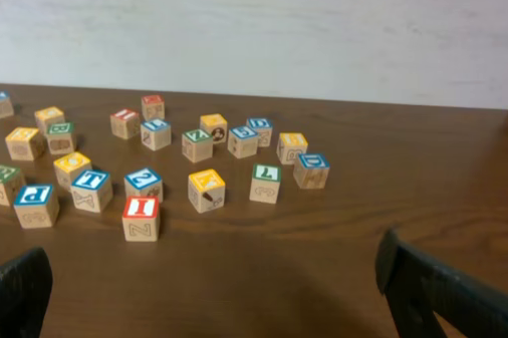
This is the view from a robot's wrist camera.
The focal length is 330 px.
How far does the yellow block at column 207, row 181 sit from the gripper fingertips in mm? 241
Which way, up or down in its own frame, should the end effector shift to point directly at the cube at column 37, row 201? down
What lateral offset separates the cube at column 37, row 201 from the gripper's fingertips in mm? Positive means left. +161
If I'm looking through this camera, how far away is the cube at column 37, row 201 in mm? 300
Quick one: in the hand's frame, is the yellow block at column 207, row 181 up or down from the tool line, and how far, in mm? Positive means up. -91
